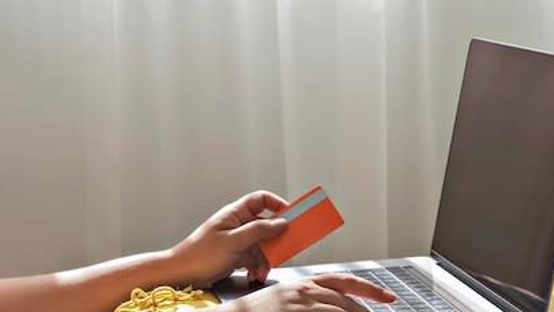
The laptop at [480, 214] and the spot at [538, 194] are 0.15 m apart.
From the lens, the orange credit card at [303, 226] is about 1.67 m away.
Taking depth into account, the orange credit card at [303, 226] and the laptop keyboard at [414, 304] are 0.14 m apart.
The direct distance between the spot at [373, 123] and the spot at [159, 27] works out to 0.29 m.
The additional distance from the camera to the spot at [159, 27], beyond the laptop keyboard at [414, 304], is 0.49 m.
